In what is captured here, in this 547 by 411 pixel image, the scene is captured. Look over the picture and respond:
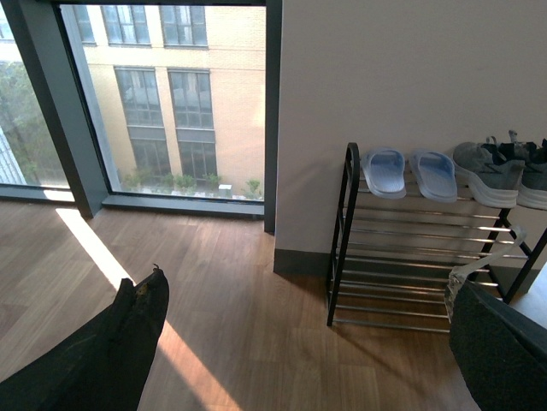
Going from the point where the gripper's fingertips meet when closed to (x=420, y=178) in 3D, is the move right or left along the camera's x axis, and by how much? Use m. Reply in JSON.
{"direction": "right", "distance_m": 0.335}

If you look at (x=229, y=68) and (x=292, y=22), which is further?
(x=229, y=68)

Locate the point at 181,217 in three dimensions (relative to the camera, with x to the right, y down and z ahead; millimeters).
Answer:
(-403, 28, 1500)

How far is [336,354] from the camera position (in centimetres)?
90.7

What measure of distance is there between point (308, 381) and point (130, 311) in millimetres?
879

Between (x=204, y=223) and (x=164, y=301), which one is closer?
(x=164, y=301)

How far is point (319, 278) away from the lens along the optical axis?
1143 mm

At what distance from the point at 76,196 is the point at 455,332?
67.25 inches

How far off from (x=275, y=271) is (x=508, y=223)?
0.718 metres

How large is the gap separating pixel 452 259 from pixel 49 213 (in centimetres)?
167.0

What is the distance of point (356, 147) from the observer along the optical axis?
805 mm

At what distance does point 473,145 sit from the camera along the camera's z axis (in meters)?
0.795

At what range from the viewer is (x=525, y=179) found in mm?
703

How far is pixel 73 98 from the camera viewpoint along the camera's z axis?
1378 mm

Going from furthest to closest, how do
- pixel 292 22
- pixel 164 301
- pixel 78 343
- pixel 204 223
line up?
1. pixel 204 223
2. pixel 292 22
3. pixel 164 301
4. pixel 78 343

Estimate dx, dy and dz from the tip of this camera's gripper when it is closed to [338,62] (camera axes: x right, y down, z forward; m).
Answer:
(0.140, -0.362, 0.680)

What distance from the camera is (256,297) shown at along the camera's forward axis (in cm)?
108.8

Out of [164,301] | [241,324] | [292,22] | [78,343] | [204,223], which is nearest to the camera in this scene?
[78,343]

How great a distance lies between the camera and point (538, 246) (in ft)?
2.809

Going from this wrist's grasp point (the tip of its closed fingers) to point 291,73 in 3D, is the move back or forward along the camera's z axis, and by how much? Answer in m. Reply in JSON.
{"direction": "forward", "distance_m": 0.709}

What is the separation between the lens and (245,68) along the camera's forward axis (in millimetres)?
1242

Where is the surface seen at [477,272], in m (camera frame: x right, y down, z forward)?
(0.650, 0.198, 1.078)

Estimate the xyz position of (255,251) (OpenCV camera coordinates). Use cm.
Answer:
(-6.8, 15.2, 128.0)

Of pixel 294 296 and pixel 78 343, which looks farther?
pixel 294 296

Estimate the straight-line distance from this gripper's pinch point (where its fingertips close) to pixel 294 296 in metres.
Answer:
1.010

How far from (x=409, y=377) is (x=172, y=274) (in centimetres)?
80.3

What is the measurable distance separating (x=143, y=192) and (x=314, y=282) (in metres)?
0.983
